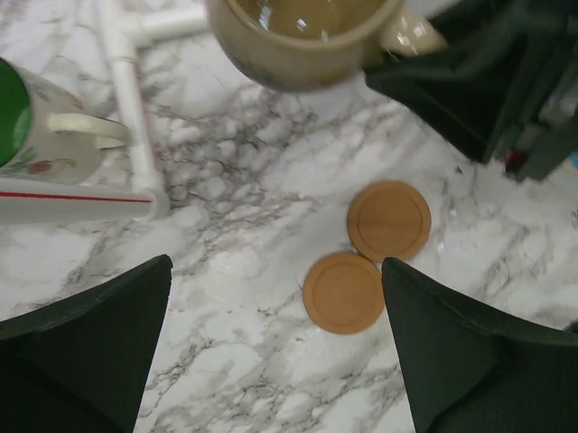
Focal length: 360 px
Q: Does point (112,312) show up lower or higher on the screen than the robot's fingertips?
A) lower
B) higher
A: A
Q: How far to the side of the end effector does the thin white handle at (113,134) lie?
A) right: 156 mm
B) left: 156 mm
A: B
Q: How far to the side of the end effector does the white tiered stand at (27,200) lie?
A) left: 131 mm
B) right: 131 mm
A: A
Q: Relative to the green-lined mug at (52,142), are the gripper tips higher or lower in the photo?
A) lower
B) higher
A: A
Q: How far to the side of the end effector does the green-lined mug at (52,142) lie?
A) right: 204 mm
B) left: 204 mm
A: B
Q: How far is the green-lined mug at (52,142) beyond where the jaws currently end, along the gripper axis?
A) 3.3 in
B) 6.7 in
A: B
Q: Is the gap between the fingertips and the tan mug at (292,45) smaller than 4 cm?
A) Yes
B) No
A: B
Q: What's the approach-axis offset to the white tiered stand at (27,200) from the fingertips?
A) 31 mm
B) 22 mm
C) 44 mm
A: C
